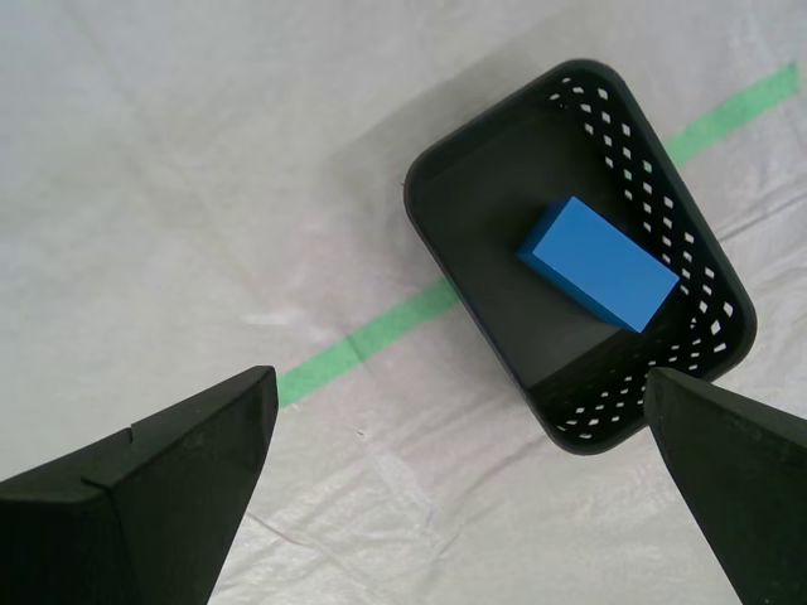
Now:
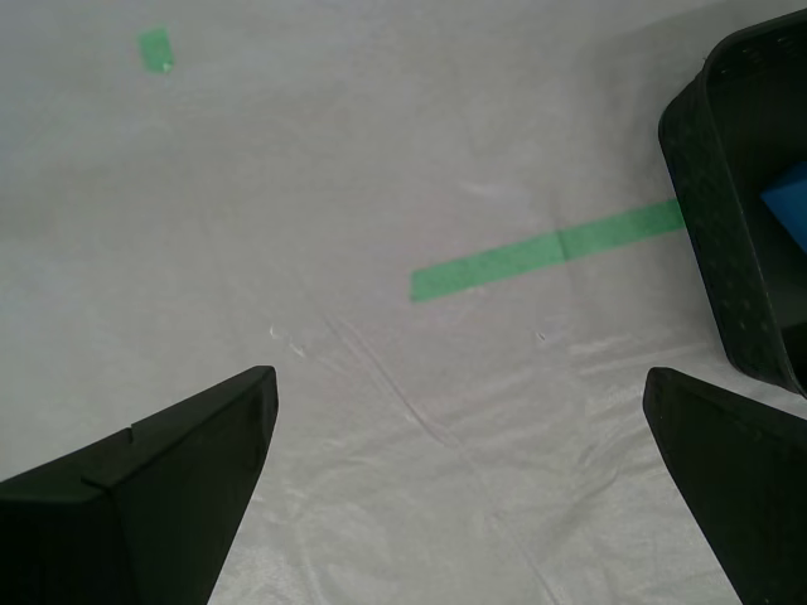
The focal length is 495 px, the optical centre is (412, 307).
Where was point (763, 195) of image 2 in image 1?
[518, 255]
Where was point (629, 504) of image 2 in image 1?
[478, 547]
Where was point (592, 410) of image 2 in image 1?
[423, 480]
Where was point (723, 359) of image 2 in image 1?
[524, 404]
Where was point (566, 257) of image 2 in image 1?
[362, 358]
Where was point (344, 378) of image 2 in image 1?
hidden
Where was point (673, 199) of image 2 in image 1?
[443, 279]
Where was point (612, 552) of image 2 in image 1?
[475, 589]
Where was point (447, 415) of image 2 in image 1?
[299, 521]
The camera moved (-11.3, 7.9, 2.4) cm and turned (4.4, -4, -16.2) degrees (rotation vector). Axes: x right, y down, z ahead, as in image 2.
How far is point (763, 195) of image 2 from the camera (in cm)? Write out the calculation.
Same point in image 1: (518, 255)
Lens distortion: small
Corrected for the turn = (518, 255) rotated by (-4.4, 4, 16.2) degrees = (559, 329)
Parallax in x = 559 - 763 = -204 px
Pixels from centre = 559 - 412 = 147 px
Depth = (focal length * move right - pixels from centre * move ahead) / parallax = (495 * (-11.3) - 147 * 2.4) / (-204) = (-5593.5 - 352.8) / (-204) = -5946.3 / (-204) = 29.1 cm
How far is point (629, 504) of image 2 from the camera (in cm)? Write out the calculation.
Same point in image 1: (478, 547)
Lens distortion: small
Corrected for the turn = (478, 547) rotated by (-4.4, 4, 16.2) degrees = (438, 612)
Parallax in x = 438 - 629 = -191 px
Pixels from centre = 438 - 412 = 26 px
Depth = (focal length * move right - pixels from centre * move ahead) / parallax = (495 * (-11.3) - 26 * 2.4) / (-191) = (-5593.5 - 62.4) / (-191) = -5655.9 / (-191) = 29.6 cm
